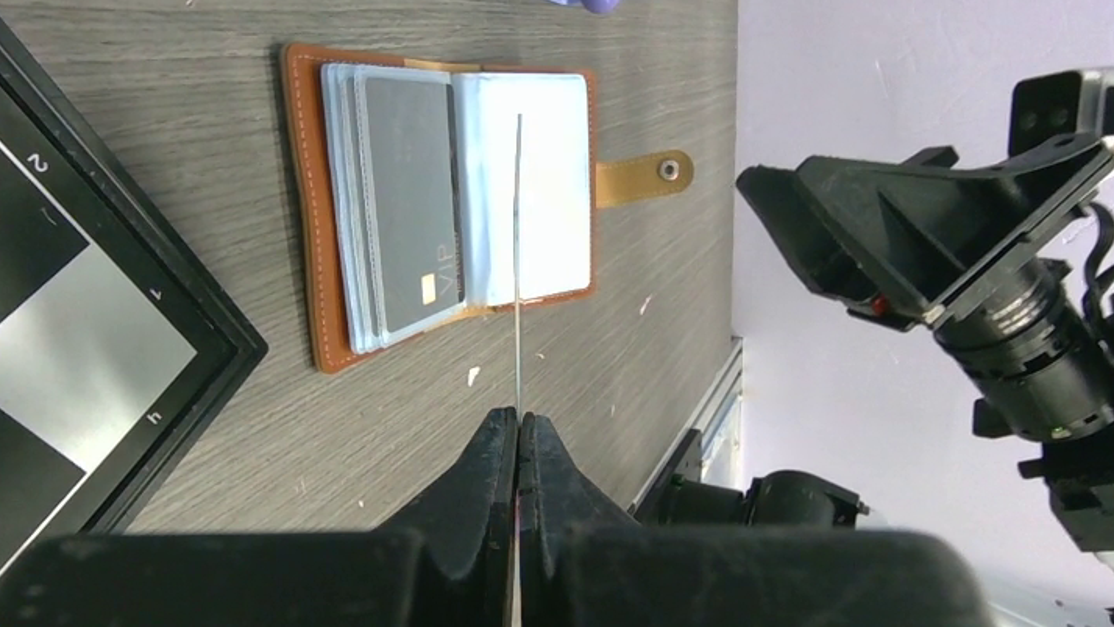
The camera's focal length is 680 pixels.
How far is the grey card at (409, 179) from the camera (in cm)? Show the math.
True size ≈ 8.6 cm
Endpoints: (403, 79), (418, 322)
Size in pixels = √((418 - 403)² + (322 - 79)²) = 243 px
Depth = focal length × true size / size in pixels = 680 × 8.6 / 243 = 24.1 cm
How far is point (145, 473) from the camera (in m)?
0.16
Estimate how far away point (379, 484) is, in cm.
26.3
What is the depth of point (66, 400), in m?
0.14
